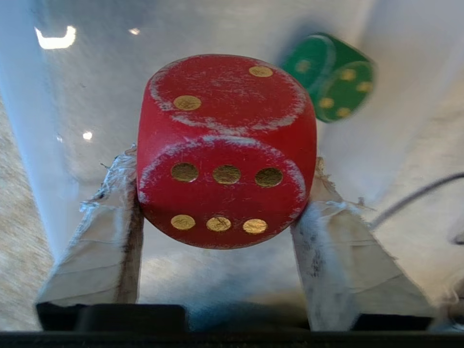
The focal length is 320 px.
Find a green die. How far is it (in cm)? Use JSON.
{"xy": [328, 65], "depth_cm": 20.3}
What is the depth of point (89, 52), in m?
0.19
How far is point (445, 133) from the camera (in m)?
0.39
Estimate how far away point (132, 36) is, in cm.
19.4
